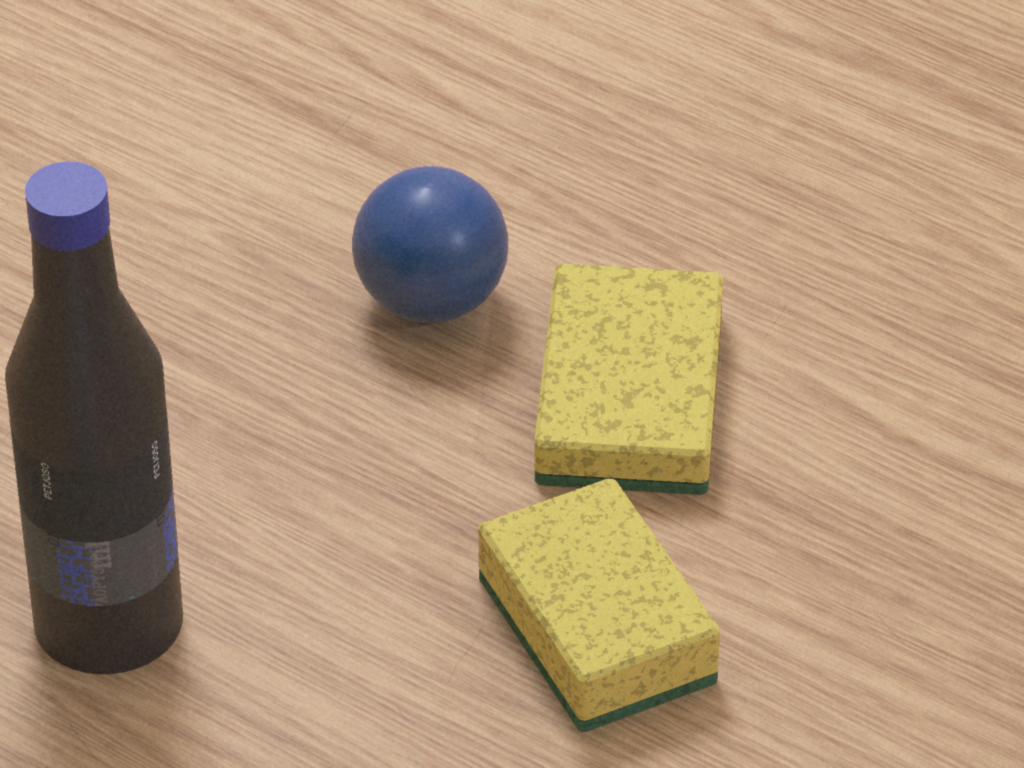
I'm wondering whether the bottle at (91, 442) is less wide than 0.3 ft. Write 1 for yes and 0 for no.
1

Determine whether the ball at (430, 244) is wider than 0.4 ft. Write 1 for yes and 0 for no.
0

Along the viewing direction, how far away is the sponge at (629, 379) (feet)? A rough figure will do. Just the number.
6

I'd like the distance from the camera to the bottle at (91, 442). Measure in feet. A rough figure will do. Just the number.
5

